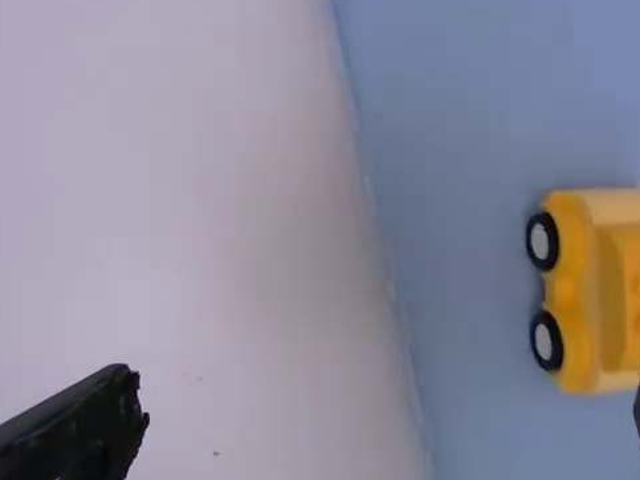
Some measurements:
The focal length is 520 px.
The camera sees the car at <616, 289> at a depth of 8.4 inches.
